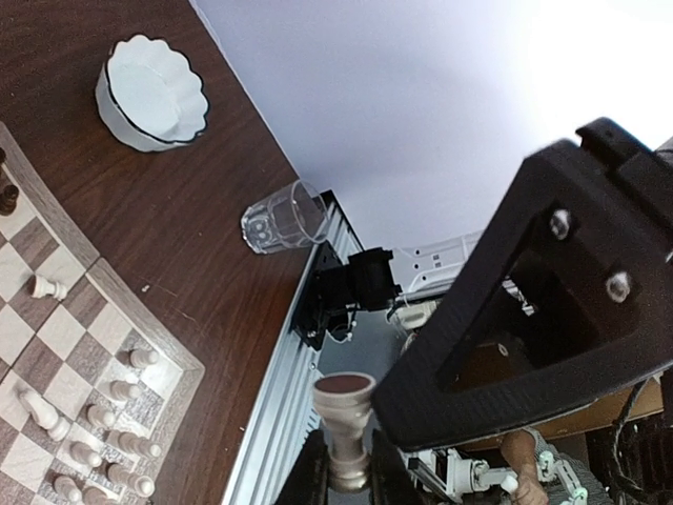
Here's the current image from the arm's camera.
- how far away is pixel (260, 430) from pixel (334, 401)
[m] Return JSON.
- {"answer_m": 0.352}
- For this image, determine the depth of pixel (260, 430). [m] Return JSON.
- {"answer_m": 0.375}
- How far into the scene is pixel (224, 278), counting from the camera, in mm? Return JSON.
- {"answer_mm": 395}
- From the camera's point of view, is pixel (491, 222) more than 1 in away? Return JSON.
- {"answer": true}
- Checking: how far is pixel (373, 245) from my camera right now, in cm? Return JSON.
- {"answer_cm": 78.5}
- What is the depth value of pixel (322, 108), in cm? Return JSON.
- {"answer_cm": 58.1}
